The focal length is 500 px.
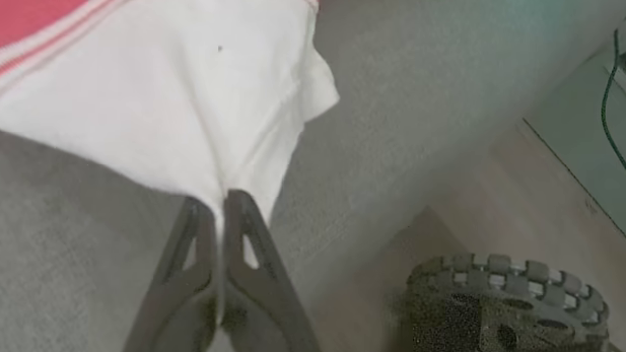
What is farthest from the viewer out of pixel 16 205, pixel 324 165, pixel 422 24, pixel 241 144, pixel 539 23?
pixel 539 23

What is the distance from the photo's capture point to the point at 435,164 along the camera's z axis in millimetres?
310

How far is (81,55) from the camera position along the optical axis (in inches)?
5.75

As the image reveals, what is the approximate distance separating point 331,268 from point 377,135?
79mm

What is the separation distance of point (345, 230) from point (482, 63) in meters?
0.17

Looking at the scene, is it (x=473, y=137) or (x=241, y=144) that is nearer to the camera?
(x=241, y=144)

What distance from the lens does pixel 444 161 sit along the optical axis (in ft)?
1.04

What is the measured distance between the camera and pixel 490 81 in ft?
1.16

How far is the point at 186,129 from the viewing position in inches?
4.88

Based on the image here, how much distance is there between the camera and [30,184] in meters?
0.17

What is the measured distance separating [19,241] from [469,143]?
0.27m

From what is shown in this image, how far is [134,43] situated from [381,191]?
0.550 ft

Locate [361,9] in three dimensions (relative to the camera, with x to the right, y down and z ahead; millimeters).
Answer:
(27, -96, 294)

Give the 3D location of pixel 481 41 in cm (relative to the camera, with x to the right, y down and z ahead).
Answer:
(11.1, -9.1, 35.6)

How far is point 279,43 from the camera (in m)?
0.16

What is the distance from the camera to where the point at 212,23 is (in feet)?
0.51

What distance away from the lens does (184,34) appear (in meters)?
0.15

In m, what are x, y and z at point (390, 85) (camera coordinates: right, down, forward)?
(0.043, -0.052, 0.294)

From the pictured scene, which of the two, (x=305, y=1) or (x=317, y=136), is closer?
(x=305, y=1)

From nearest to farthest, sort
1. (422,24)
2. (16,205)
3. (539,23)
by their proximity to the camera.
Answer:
(16,205)
(422,24)
(539,23)

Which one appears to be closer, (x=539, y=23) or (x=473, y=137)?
(x=473, y=137)

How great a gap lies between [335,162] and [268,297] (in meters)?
0.18

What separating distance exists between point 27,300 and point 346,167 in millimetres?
163
